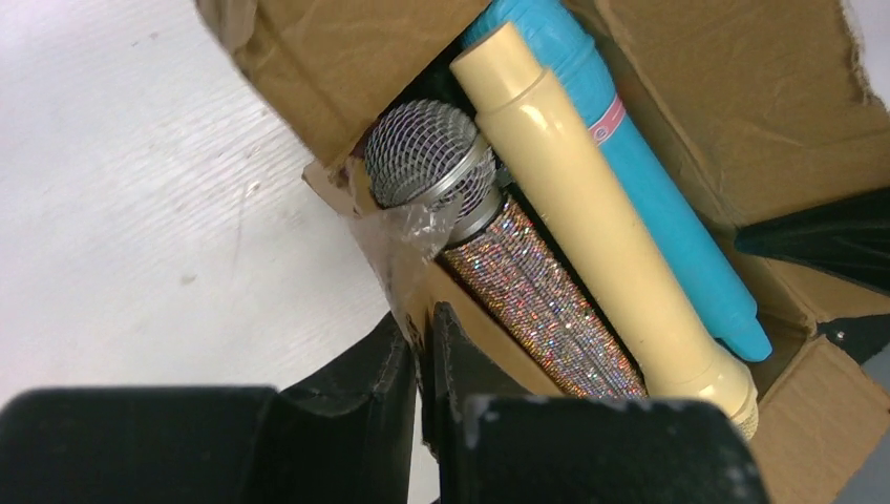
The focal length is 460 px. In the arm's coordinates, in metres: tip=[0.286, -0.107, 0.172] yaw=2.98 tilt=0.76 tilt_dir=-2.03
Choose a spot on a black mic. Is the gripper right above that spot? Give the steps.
Black mic: at (427, 152)
Going straight down, the gripper lands at: (373, 243)
Error right in the image ≈ 0.005 m
Error up in the image ≈ 0.050 m
Image right, in the arm's axes = (cos(yaw), sin(yaw)) = (cos(2.98), sin(2.98)) = (-0.987, 0.161)
Image up, in the arm's axes = (-sin(yaw), cos(yaw)) = (-0.161, -0.987)
Move = error right × image right + error up × image up = 0.005 × (-0.987, 0.161) + 0.050 × (-0.161, -0.987) = (-0.013, -0.049) m
Target = tip + move = (0.286, -0.107) + (-0.013, -0.049) = (0.273, -0.156) m
Distance to move = √((-0.013)² + (-0.049)²) = 0.051 m
Lined up (within 0.02 m)? 0.051 ≥ 0.02, so no
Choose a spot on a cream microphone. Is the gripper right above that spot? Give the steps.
Cream microphone: at (529, 123)
Going straight down, the gripper lands at: (373, 243)
Error right in the image ≈ 0.040 m
Error up in the image ≈ 0.061 m
Image right, in the arm's axes = (cos(yaw), sin(yaw)) = (cos(2.98), sin(2.98)) = (-0.987, 0.161)
Image up, in the arm's axes = (-sin(yaw), cos(yaw)) = (-0.161, -0.987)
Move = error right × image right + error up × image up = 0.040 × (-0.987, 0.161) + 0.061 × (-0.161, -0.987) = (-0.049, -0.054) m
Target = tip + move = (0.286, -0.107) + (-0.049, -0.054) = (0.237, -0.161) m
Distance to move = √((-0.049)² + (-0.054)²) = 0.073 m
Lined up (within 0.02 m)? 0.073 ≥ 0.02, so no
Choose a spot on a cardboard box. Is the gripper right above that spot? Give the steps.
Cardboard box: at (764, 126)
Going straight down, the gripper lands at: (373, 243)
Error right in the image ≈ 0.133 m
Error up in the image ≈ 0.062 m
Image right, in the arm's axes = (cos(yaw), sin(yaw)) = (cos(2.98), sin(2.98)) = (-0.987, 0.161)
Image up, in the arm's axes = (-sin(yaw), cos(yaw)) = (-0.161, -0.987)
Move = error right × image right + error up × image up = 0.133 × (-0.987, 0.161) + 0.062 × (-0.161, -0.987) = (-0.141, -0.040) m
Target = tip + move = (0.286, -0.107) + (-0.141, -0.040) = (0.145, -0.147) m
Distance to move = √((-0.141)² + (-0.040)²) = 0.147 m
Lined up (within 0.02 m)? 0.147 ≥ 0.02, so no
